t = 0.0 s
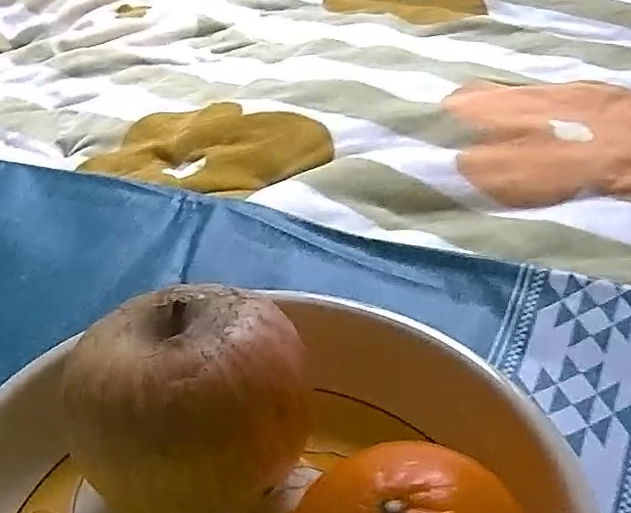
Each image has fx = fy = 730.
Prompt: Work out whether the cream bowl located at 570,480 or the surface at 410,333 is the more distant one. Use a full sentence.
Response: Between the surface at 410,333 and the cream bowl located at 570,480, the one that lies farther from the camera is the surface at 410,333.

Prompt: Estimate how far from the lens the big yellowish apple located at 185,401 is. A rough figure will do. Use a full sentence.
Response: The camera sees the big yellowish apple located at 185,401 at a depth of 0.18 m.

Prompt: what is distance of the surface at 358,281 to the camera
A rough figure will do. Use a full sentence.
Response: In this image, the depth of the surface at 358,281 is roughly 0.31 m.

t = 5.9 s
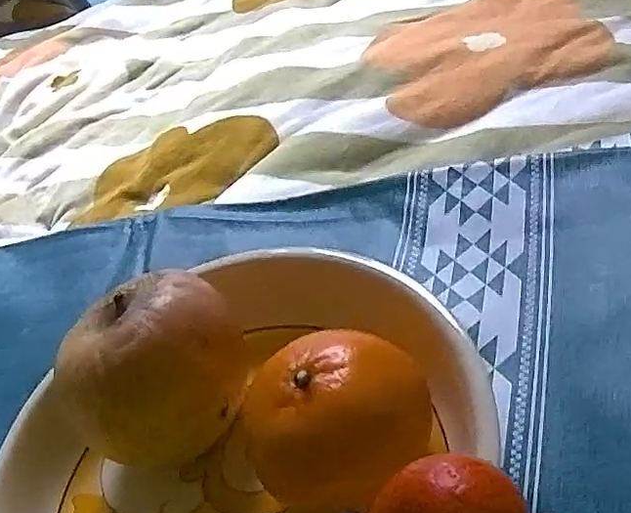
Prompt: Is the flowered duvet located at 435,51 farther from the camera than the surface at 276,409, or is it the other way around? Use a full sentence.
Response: From the camera's viewpoint, the farther of the flowered duvet located at 435,51 and the surface at 276,409 is the flowered duvet located at 435,51.

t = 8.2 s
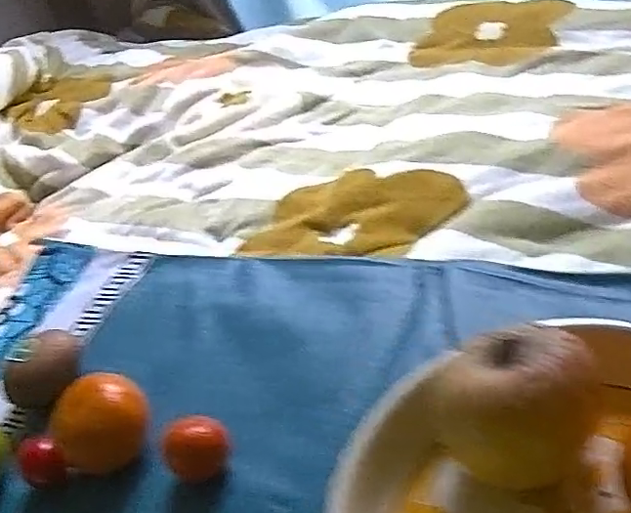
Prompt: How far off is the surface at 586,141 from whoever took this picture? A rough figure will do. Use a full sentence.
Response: The camera depth at the surface at 586,141 is 0.87 m.

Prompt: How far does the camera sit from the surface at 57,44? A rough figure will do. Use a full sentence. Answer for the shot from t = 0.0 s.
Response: Along the camera's viewing axis, the surface at 57,44 is 1.07 m out.

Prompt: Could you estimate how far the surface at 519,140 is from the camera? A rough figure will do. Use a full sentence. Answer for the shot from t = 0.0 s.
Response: The camera sees the surface at 519,140 at a depth of 0.74 m.

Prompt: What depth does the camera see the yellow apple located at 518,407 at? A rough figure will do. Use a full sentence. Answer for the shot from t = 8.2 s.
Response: The yellow apple located at 518,407 has a depth from the camera of 0.28 m.

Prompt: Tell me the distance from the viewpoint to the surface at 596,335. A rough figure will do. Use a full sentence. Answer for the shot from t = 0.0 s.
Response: The surface at 596,335 is at a depth of 0.27 m.

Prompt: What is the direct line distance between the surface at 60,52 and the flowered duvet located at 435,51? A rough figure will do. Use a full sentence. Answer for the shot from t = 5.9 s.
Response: Measured point to point, the surface at 60,52 and the flowered duvet located at 435,51 are 0.76 m apart.

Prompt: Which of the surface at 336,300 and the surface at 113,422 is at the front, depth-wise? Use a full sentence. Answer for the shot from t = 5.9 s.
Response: From the camera's viewpoint, the closer of the surface at 336,300 and the surface at 113,422 is the surface at 113,422.

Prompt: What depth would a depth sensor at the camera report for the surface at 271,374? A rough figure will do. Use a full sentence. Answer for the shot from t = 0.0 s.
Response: The surface at 271,374 lies at roughly 0.19 m from the camera.

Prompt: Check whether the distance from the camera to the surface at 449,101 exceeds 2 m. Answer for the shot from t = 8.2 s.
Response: no

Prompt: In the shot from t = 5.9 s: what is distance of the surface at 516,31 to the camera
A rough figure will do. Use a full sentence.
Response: Looking through the camera, the surface at 516,31 is about 0.79 m away.

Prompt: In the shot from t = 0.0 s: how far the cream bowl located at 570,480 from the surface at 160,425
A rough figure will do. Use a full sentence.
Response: distance from the cream bowl located at 570,480 to the surface at 160,425 is roughly 0.11 m

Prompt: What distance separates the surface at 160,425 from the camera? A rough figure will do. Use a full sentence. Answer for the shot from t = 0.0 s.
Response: The surface at 160,425 has a depth from the camera of 0.18 m.

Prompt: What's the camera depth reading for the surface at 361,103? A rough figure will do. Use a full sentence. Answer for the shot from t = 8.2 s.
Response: The camera is separated from the surface at 361,103 by 1.15 m.

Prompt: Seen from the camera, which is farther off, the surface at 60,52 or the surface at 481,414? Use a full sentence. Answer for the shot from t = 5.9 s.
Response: Measured from the camera, the farther of the surface at 60,52 and the surface at 481,414 is the surface at 60,52.

